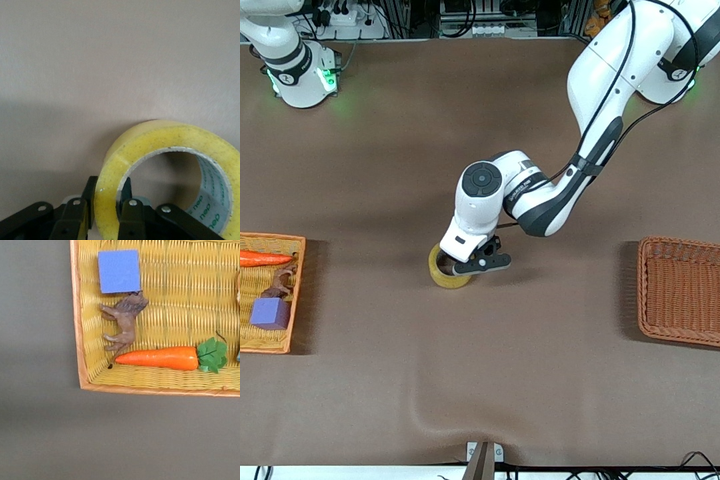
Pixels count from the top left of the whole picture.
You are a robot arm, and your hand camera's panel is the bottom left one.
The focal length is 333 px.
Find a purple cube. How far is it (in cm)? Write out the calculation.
Location: (118, 272)
Endpoints: (117, 249), (120, 292)
Apparent size = √((120 - 117)² + (292 - 249)²) = 43 px
Real size ≈ 6.3 cm
Distance = focal length · real size / apparent size = 333 · 6.3 / 43 = 48.8 cm
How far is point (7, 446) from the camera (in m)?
0.618
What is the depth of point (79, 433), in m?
0.614
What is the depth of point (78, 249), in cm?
49.8
